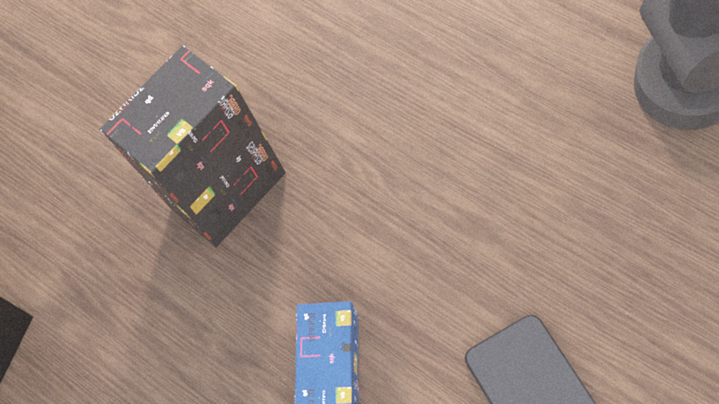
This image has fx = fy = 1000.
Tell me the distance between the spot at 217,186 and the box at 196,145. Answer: Approximately 7.0 cm.
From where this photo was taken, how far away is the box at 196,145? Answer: It's about 78.5 cm away.
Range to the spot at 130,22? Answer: The camera is 102.6 cm from the spot at 130,22.
